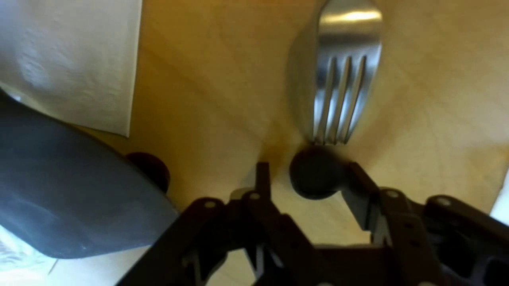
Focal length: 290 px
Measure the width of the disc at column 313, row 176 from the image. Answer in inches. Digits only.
1.2
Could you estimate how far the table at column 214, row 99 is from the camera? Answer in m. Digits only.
0.148
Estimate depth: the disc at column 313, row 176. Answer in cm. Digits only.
15.9
